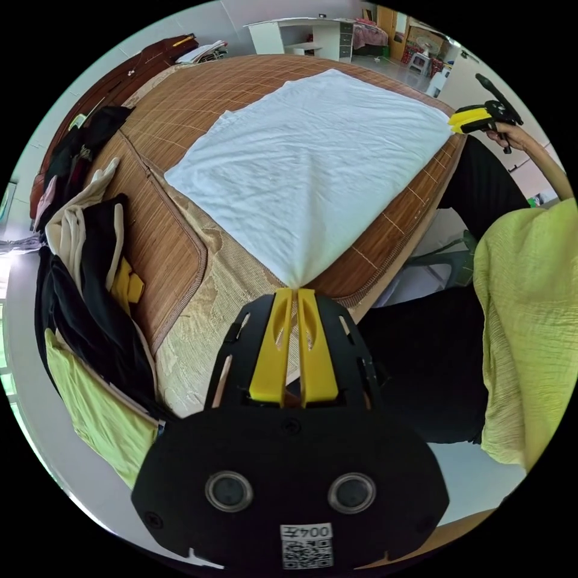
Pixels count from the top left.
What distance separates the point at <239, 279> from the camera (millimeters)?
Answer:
252 millimeters
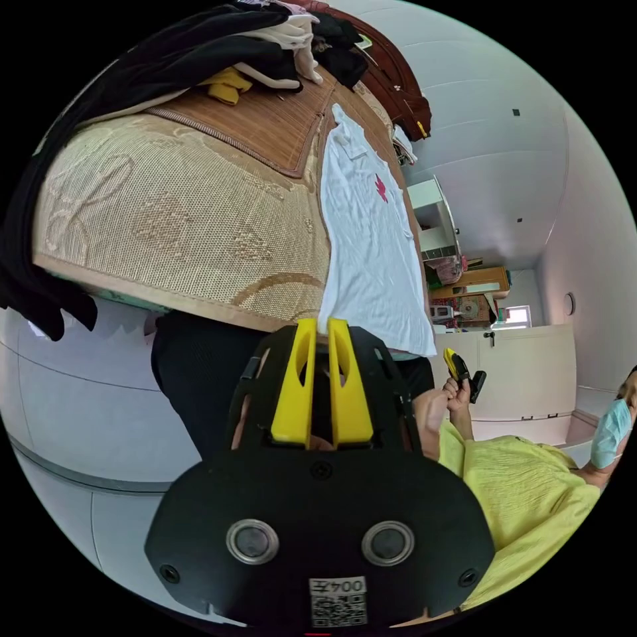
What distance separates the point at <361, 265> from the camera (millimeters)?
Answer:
311 millimeters
